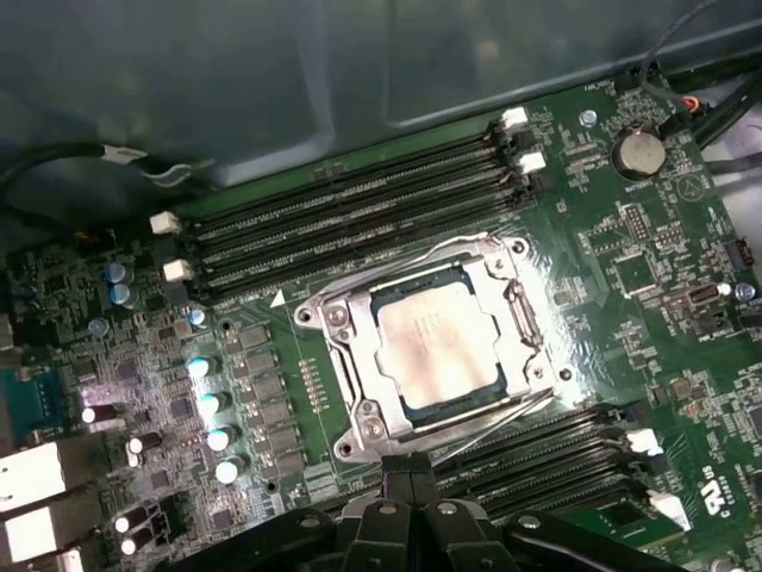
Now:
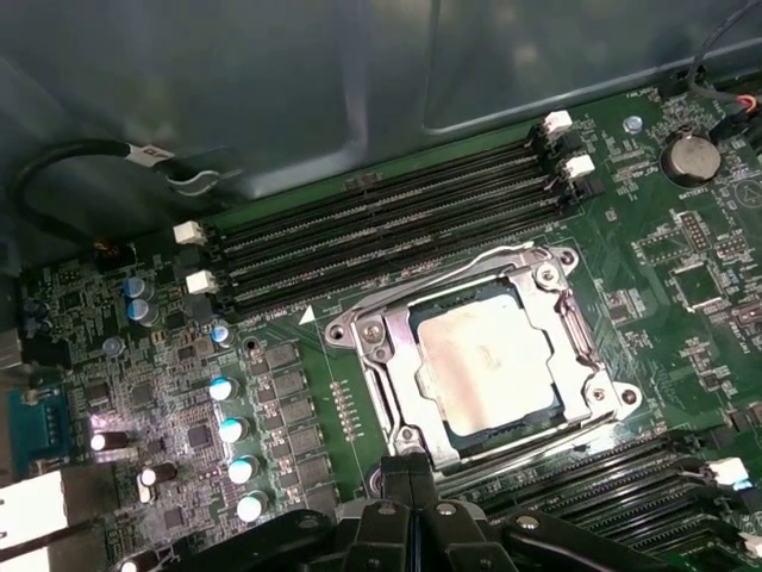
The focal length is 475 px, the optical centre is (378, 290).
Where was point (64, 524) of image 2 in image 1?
[63, 488]
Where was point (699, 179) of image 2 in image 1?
[644, 174]
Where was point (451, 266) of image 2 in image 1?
[411, 253]
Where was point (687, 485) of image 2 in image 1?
[609, 451]
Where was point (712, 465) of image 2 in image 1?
[629, 435]
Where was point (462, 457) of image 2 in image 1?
[415, 427]
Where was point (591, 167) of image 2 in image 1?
[541, 164]
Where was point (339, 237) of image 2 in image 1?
[308, 226]
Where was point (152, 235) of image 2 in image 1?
[130, 222]
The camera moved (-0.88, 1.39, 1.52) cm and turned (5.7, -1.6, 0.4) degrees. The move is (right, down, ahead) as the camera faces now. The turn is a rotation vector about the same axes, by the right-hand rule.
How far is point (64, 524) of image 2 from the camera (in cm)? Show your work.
In image 1: (63, 488)
Lens distortion: small
Corrected for the turn = (63, 488) rotated by (-5.7, 1.6, -0.4) degrees = (69, 544)
Parallax in y = 544 - 524 = 20 px
Pixels from centre = 544 - 290 = 254 px
Depth = (focal length * move down - pixels from centre * move ahead) / parallax = (475 * 1.39 - 254 * 1.52) / 20 = (660.25 - 386.08) / 20 = 274.17 / 20 = 13.7 cm
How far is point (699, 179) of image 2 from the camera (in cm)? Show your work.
In image 1: (644, 174)
Lens distortion: small
Corrected for the turn = (644, 174) rotated by (-5.7, 1.6, -0.4) degrees = (656, 220)
Parallax in x = 656 - 699 = -43 px
Pixels from centre = 656 - 378 = 278 px
Depth = (focal length * move right - pixels from centre * move ahead) / parallax = (475 * (-0.88) - 278 * 1.52) / (-43) = (-418 - 422.56) / (-43) = -840.56 / (-43) = 19.5 cm
